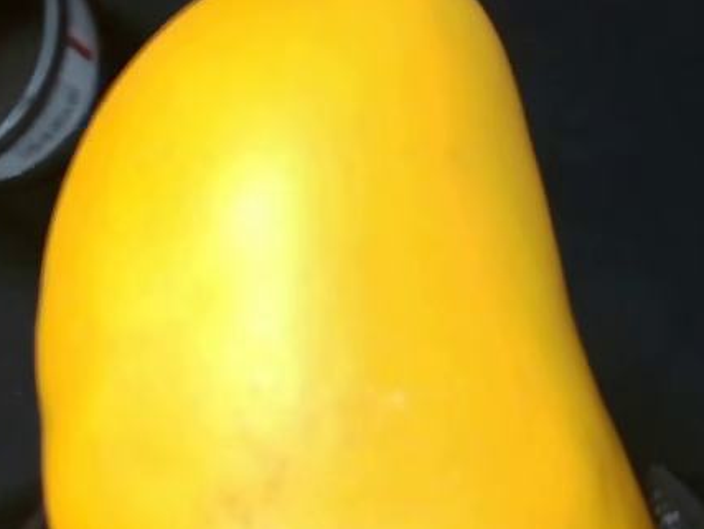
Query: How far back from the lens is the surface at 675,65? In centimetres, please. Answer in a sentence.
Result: In this image, the depth of the surface at 675,65 is roughly 36.4 centimetres.
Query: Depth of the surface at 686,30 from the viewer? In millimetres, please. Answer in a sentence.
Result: The distance from the camera to the surface at 686,30 is 364 millimetres.
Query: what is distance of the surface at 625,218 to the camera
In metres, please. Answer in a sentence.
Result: The camera sees the surface at 625,218 at a depth of 0.364 metres.
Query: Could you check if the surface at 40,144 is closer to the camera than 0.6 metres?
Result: Yes.
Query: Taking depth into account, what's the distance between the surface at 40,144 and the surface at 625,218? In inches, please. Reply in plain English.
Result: Straight-line distance, the surface at 40,144 to the surface at 625,218: 8.1 inches.
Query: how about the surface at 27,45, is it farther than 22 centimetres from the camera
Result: Yes.
